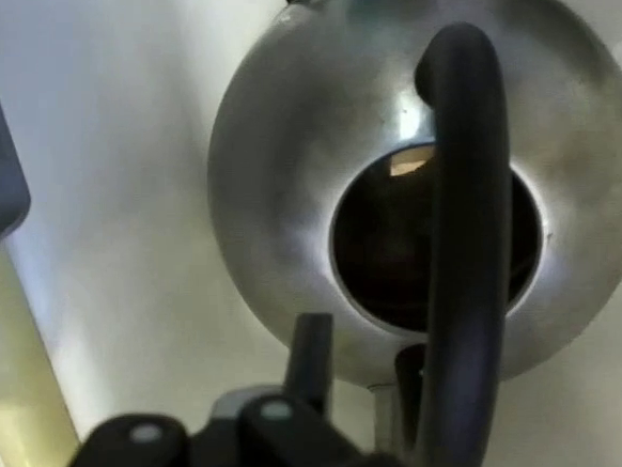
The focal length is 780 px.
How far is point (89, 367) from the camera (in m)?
0.31
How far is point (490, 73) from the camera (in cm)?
19.6
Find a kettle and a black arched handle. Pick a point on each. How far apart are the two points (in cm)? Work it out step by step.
Kettle: at (358, 199), depth ≈ 27.6 cm
Black arched handle: at (448, 400), depth ≈ 18.2 cm
Difference in the image plane ≈ 5.9 cm
Depth difference = 27.6 - 18.2 = 9.4 cm
Straight-line distance = sqrt(difference in the image plane^2 + depth difference^2) = sqrt(5.9^2 + 9.4^2) = 11.1 cm
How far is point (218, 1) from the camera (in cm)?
36.8
